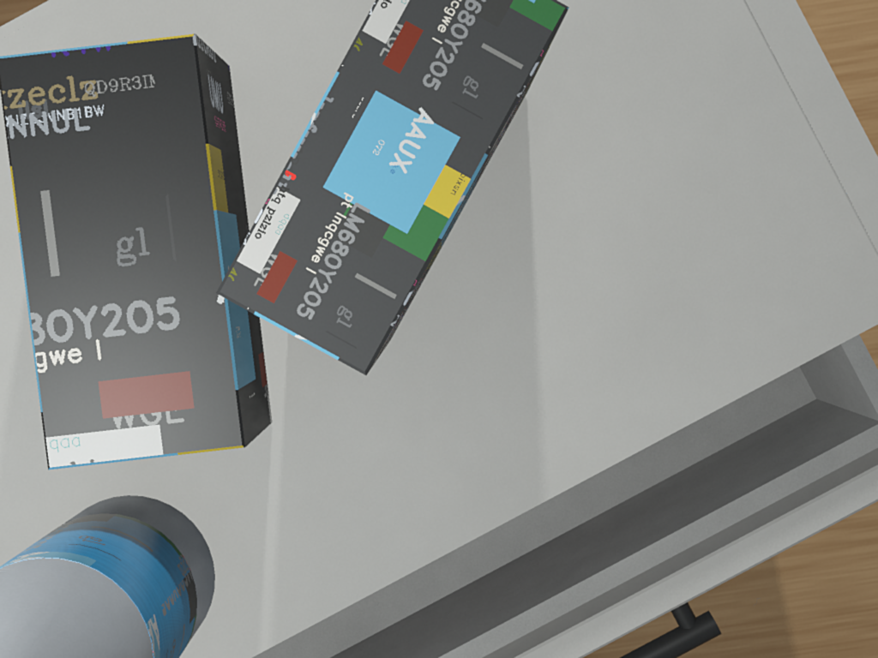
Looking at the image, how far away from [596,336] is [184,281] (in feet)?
0.507

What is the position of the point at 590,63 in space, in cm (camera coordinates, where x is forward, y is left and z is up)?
(53.1, -5.3, 9.4)

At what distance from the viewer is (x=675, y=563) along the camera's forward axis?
0.569 meters

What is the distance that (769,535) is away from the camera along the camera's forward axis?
0.556m

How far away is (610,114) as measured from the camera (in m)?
0.532

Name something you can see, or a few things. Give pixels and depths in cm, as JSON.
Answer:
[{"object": "box", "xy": [133, 249], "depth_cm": 45.9}]

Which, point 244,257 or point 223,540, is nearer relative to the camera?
point 244,257

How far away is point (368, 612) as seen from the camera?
683 millimetres

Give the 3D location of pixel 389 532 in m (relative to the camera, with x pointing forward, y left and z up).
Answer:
(0.538, 0.018, -0.073)

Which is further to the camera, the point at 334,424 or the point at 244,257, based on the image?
the point at 334,424

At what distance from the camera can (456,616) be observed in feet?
2.077

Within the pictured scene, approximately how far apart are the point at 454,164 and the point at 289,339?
0.194 meters

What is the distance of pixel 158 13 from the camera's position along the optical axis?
0.530 meters

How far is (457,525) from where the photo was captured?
0.538 m

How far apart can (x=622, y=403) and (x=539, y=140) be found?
9.8 centimetres

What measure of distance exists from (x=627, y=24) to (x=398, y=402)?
0.156m

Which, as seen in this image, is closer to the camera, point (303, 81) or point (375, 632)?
point (303, 81)

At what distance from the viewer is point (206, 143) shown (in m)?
0.457
